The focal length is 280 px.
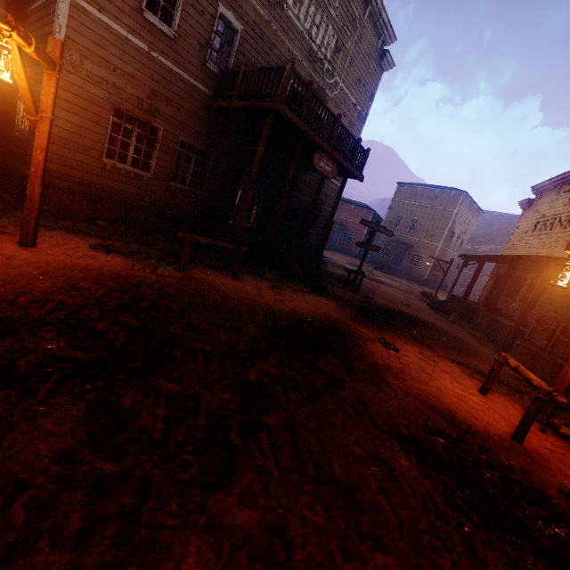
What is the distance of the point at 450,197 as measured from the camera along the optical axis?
1264 inches

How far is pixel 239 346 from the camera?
420 centimetres

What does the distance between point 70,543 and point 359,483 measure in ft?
6.83

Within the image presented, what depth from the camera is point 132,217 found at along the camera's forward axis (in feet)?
30.1

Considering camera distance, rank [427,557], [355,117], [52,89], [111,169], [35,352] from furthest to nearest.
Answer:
1. [355,117]
2. [111,169]
3. [52,89]
4. [35,352]
5. [427,557]

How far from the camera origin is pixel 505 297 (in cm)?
1625

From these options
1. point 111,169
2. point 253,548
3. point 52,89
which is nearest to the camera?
point 253,548

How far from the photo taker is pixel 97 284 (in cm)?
463

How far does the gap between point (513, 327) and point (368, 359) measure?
29.4ft

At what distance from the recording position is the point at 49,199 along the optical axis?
294 inches

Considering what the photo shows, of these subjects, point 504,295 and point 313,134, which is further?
point 504,295

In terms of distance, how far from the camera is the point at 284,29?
34.6ft

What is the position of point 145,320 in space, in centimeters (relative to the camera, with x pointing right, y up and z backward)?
(-197, -50, -403)

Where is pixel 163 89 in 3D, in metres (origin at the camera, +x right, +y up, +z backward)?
(-3.57, 5.73, -8.36)

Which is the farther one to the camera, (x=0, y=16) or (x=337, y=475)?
(x=0, y=16)

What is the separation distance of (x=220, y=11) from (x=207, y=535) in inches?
477

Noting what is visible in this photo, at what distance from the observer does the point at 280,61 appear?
10.9 m

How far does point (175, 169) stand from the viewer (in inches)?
382

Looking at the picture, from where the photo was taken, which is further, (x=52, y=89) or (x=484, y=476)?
(x=52, y=89)

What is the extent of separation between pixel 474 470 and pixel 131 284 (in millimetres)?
5610

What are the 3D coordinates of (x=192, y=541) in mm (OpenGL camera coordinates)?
(-539, -1504, -1668)

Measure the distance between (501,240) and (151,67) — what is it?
7214 cm

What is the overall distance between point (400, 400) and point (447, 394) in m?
1.39
